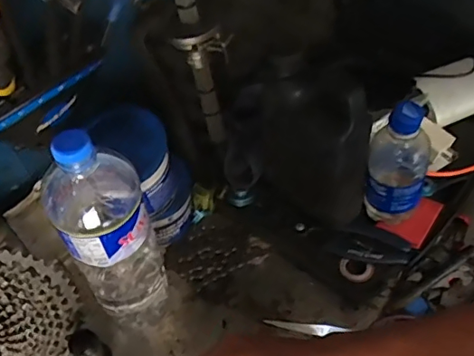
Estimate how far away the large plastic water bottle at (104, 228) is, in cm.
53.8
